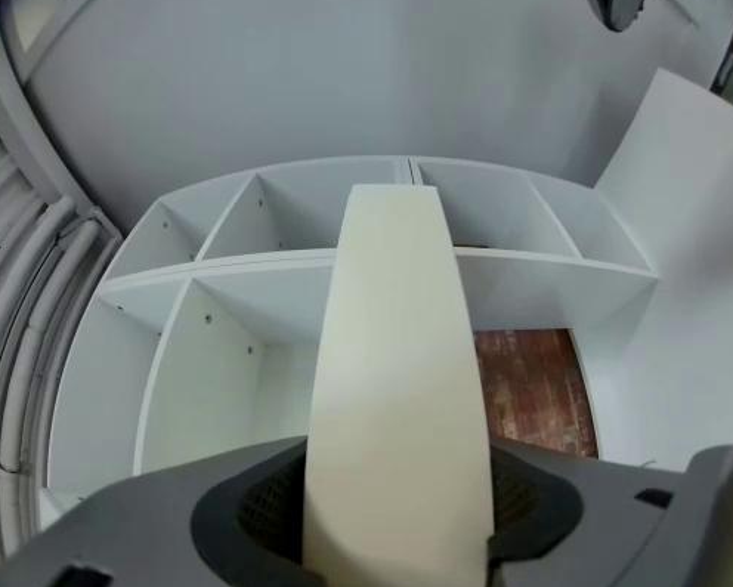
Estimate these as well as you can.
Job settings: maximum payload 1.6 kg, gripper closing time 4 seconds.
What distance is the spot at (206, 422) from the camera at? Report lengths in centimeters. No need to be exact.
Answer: About 26 centimeters.
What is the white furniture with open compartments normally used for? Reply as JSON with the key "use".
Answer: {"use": "storing or displaying items"}
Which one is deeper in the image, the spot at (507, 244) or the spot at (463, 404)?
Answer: The spot at (507, 244).
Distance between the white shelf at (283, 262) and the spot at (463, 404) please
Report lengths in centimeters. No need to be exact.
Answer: About 26 centimeters.
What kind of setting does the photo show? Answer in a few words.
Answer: Indoors, by an empty shelving unit
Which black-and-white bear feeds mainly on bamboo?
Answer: The giant panda
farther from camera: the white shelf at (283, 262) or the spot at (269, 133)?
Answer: The spot at (269, 133).
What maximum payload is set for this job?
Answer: 1.6 kg
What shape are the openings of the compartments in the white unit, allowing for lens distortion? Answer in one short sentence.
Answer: The openings are rectangular.
